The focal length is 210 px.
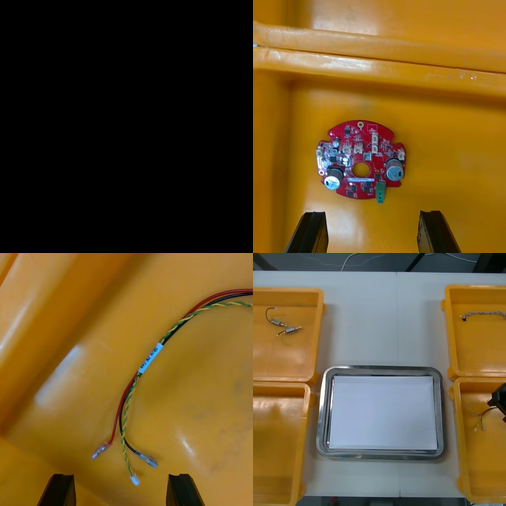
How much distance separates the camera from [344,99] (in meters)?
0.211

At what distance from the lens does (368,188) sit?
0.224 m

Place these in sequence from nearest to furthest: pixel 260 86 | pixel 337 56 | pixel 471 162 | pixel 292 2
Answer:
pixel 337 56, pixel 260 86, pixel 292 2, pixel 471 162

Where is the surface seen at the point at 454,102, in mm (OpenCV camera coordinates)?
(76, -24, 211)

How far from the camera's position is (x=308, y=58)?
0.144 metres

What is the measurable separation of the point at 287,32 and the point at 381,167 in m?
0.148

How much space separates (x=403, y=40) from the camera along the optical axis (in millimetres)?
142

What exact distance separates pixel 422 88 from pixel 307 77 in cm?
9.6

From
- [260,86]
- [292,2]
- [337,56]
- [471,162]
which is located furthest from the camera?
[471,162]

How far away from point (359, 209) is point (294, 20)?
21.0 centimetres

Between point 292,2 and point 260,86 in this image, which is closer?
point 260,86

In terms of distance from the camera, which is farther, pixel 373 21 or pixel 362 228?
pixel 362 228

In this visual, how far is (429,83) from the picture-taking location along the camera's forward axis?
146 millimetres

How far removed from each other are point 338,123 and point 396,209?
11.6cm

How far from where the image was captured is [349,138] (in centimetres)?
20.6

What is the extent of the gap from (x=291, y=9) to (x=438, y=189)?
0.237 metres

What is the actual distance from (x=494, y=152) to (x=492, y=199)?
0.053m

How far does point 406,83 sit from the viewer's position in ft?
0.486

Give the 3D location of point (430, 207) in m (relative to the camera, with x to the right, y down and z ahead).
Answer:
(0.056, 0.090, 0.233)

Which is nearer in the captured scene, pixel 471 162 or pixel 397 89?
pixel 397 89

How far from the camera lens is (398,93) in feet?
0.687

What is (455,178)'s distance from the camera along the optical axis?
0.742ft

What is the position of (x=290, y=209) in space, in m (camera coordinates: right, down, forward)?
(-0.101, 0.095, 0.235)
